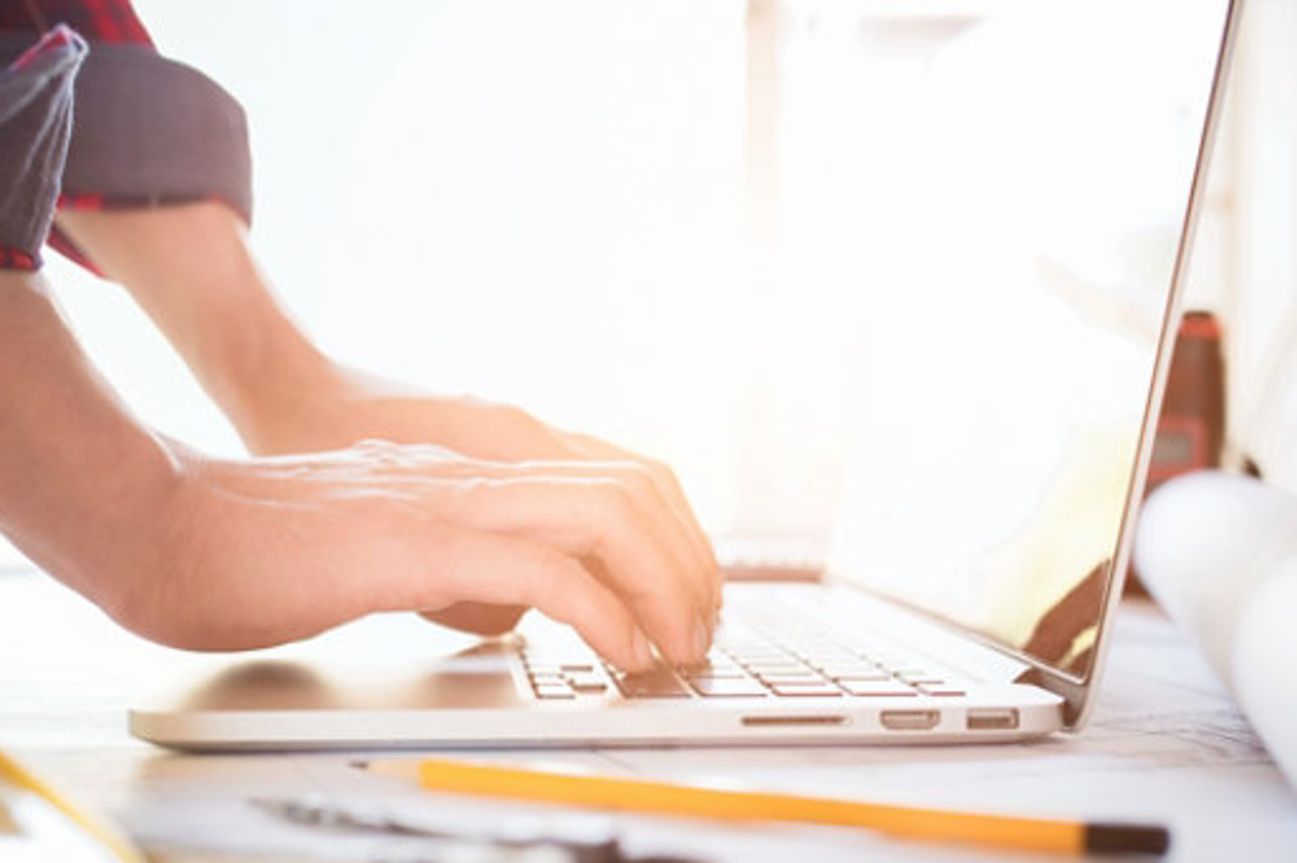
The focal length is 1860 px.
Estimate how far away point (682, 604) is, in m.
0.47
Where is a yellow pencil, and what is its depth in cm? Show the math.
Pixel: (770, 806)
Edges: (369, 768), (1164, 844)
Size in pixels = √((1164 - 369)² + (844 - 768)²) = 799 px
Actual size ≈ 15.7 cm
Distance from the camera = focal length · actual size / size in pixels = 1860 · 15.7 / 799 = 36.5 cm
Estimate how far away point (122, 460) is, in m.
0.47
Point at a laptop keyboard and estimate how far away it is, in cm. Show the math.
Pixel: (748, 672)
Edges: (526, 672), (955, 682)
Size in pixels = √((955 - 526)² + (682 - 672)²) = 429 px
Actual size ≈ 11.1 cm
Distance from the camera = focal length · actual size / size in pixels = 1860 · 11.1 / 429 = 48.1 cm
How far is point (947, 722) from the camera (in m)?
0.44
